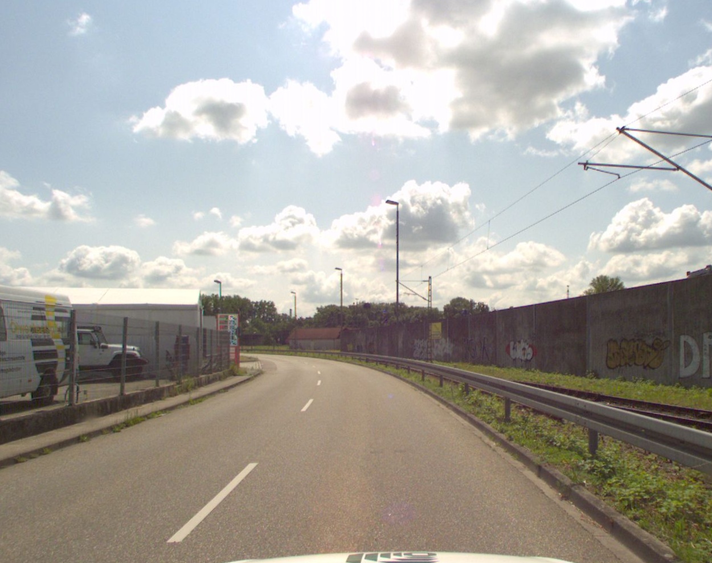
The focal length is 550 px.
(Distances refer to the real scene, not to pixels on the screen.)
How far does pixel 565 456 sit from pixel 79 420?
373 inches

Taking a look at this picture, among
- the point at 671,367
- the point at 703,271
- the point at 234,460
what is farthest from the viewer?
the point at 671,367

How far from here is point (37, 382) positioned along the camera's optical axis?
10.1 metres

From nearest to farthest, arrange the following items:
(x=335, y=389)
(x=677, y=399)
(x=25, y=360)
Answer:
(x=25, y=360) → (x=677, y=399) → (x=335, y=389)

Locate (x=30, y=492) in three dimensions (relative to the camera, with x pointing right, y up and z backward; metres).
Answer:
(-3.50, -2.25, -5.94)

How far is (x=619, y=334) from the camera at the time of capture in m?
23.7

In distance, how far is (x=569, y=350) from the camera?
28.0 meters

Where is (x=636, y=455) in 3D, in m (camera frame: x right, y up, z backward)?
(3.34, -2.03, -6.22)

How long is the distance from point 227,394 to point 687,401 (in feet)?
45.4

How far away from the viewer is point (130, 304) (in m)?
23.2

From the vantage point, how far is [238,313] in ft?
122

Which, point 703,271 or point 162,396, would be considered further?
point 703,271

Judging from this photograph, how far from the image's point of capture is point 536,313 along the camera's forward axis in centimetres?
3225

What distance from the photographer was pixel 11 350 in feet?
30.7

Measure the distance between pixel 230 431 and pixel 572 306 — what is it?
74.9 ft

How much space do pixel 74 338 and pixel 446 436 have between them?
7769mm

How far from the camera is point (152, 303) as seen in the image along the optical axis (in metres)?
23.4

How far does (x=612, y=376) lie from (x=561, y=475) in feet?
61.3

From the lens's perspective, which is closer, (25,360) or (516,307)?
(25,360)

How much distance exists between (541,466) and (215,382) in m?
18.2

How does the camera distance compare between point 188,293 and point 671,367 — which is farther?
point 188,293

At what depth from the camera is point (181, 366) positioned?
61.7 feet

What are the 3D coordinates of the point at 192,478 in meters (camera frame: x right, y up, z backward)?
(-1.89, -2.27, -6.32)
